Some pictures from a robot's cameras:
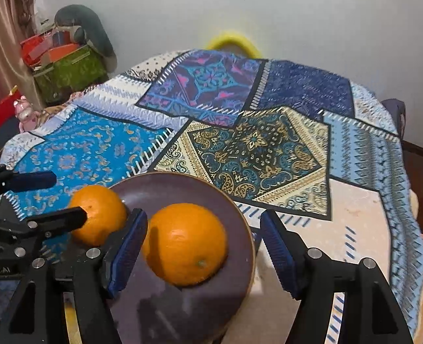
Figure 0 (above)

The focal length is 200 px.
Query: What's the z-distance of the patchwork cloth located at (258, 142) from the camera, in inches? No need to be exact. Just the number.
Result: 11
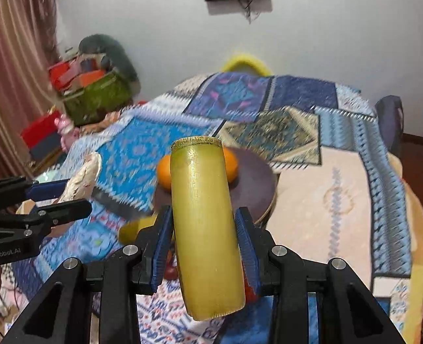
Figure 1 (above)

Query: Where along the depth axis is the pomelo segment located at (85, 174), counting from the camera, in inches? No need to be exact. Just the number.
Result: 6
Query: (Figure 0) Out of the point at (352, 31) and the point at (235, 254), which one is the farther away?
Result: point at (352, 31)
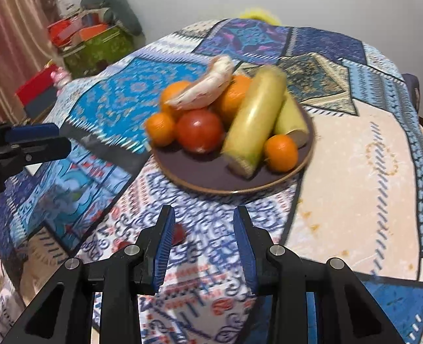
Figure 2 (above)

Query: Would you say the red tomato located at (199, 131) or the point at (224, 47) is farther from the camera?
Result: point at (224, 47)
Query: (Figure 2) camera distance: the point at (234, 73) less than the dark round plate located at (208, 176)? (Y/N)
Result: N
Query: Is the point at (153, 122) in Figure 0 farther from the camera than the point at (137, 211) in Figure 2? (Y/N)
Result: Y
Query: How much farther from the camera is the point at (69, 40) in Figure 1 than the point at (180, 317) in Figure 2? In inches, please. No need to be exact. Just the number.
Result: 47
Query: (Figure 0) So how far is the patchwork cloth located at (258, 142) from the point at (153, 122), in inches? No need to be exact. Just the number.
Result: 7
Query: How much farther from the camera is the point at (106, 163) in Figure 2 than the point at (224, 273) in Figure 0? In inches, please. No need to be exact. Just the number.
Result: 3
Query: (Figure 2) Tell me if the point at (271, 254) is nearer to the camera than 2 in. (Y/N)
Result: N
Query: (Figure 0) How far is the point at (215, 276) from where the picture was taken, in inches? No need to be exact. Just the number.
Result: 6
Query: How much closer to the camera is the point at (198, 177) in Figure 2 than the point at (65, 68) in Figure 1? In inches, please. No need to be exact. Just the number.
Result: 40
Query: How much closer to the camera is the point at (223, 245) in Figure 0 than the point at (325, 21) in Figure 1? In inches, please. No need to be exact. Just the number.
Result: 26
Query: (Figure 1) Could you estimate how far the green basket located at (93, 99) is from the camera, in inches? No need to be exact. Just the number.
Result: 49
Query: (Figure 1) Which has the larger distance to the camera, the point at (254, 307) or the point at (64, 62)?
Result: point at (64, 62)
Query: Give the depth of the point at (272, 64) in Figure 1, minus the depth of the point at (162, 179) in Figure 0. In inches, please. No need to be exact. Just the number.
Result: 37
